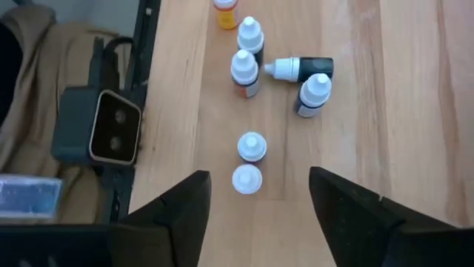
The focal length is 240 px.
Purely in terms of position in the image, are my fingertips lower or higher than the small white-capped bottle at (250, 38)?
lower
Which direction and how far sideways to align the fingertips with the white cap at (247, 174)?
left 5mm
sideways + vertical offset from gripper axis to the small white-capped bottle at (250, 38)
left 3mm, then up 60mm
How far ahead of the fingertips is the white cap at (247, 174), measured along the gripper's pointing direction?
around 22mm
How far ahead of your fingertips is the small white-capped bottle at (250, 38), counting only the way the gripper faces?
around 69mm
